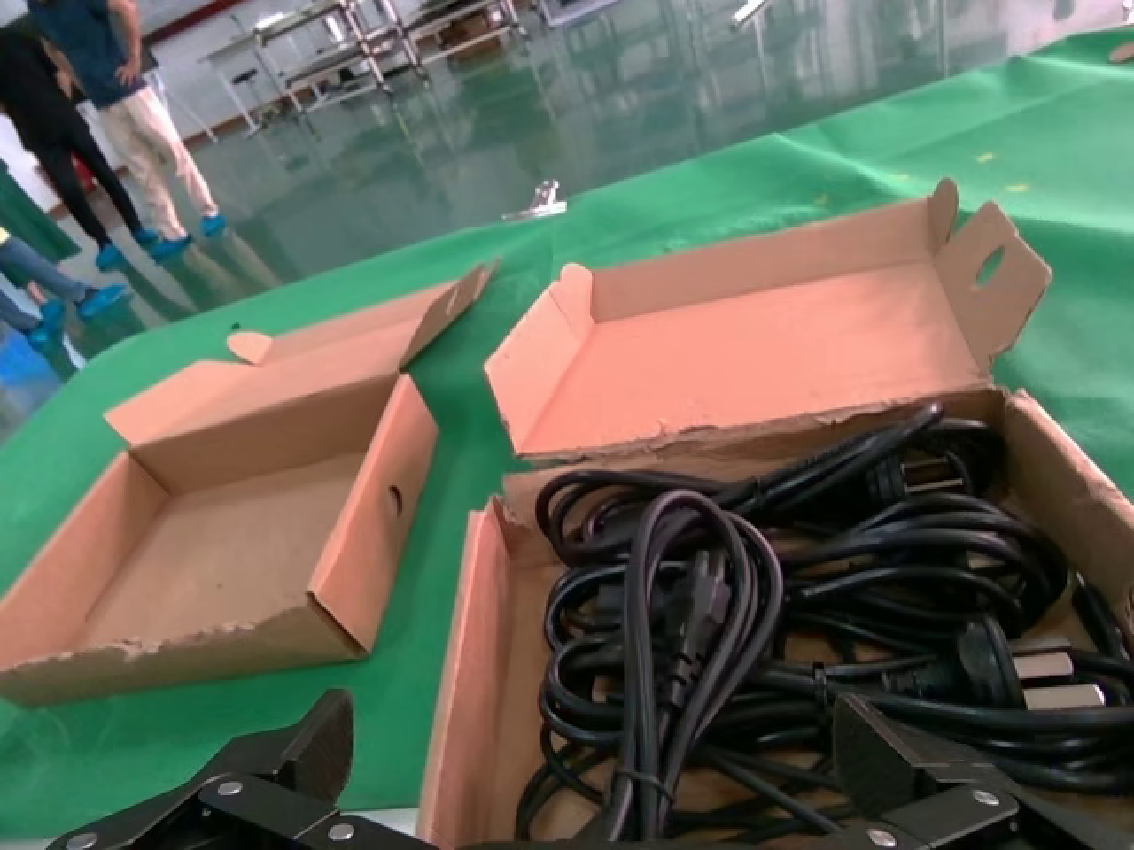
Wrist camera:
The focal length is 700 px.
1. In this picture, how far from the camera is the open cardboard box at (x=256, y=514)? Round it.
47cm.
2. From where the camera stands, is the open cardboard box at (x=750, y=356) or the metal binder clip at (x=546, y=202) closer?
The open cardboard box.
